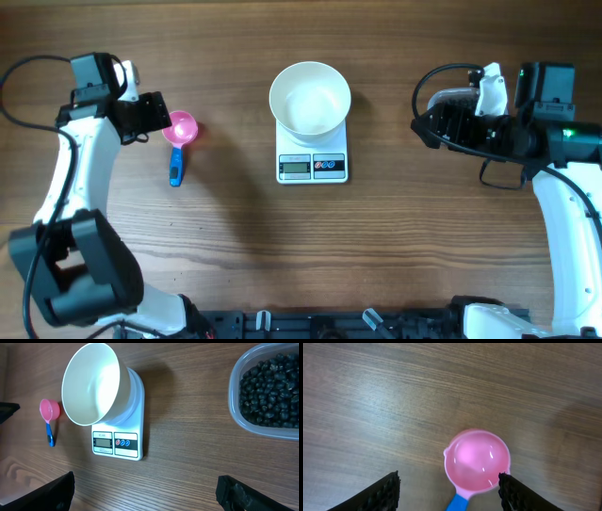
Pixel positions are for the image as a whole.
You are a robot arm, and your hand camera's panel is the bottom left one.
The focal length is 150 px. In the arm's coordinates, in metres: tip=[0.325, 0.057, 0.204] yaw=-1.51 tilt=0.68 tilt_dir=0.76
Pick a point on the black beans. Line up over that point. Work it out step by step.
Black beans: at (268, 387)
Where the gripper would land: (201, 452)
Gap right in the image ≈ 0.097 m
Gap up in the image ≈ 0.096 m
Image right, in the arm's axes = (cos(yaw), sin(yaw)) = (cos(-1.51), sin(-1.51)) = (0.061, -0.998)
Image up, in the arm's axes = (-sin(yaw), cos(yaw)) = (0.998, 0.061)
Move = gap right × image right + gap up × image up = 0.097 × (0.061, -0.998) + 0.096 × (0.998, 0.061) = (0.102, -0.091) m
Target = tip + move = (0.325, 0.057) + (0.102, -0.091) = (0.427, -0.034) m
Length of the move = √(0.102² + (-0.091)²) = 0.137 m
Lined up already (within 0.02 m)? 0.137 ≥ 0.02, so no
